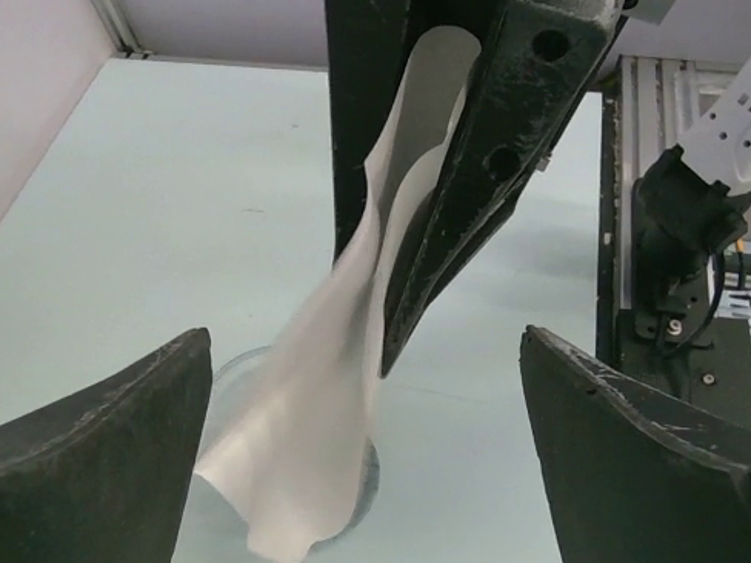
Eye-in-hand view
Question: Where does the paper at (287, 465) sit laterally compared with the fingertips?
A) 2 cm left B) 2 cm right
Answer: A) 2 cm left

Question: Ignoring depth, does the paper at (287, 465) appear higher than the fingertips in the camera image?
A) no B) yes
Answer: A) no

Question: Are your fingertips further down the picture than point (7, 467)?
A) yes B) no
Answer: B) no

